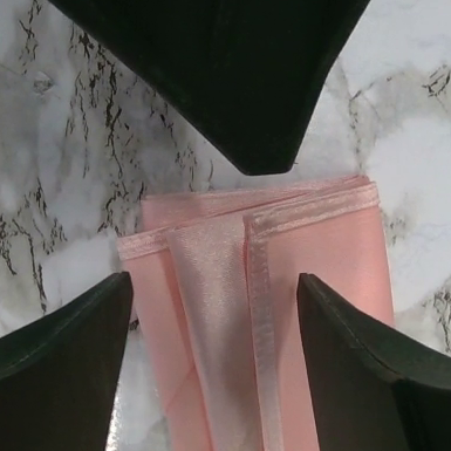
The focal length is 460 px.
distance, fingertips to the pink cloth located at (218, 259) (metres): 0.009
